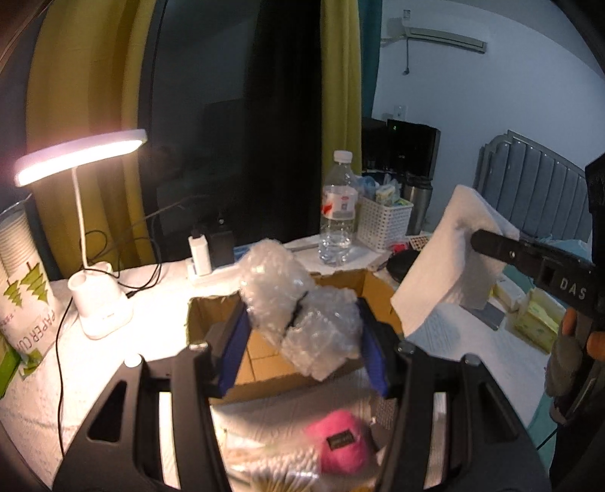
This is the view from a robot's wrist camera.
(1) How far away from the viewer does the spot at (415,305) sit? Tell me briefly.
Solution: 7.1 inches.
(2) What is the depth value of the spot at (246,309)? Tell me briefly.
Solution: The depth is 3.9 inches.
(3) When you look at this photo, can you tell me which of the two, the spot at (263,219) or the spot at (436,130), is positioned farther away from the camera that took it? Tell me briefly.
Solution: Looks like the spot at (436,130).
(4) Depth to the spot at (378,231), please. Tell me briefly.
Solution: It's roughly 20.1 inches from the lens.
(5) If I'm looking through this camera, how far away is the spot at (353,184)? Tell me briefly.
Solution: Approximately 15.9 inches.
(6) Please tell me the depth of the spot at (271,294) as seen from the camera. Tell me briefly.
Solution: The camera is 3.8 inches from the spot at (271,294).
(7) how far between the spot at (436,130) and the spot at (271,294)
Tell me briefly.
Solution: Just about 75.6 inches.
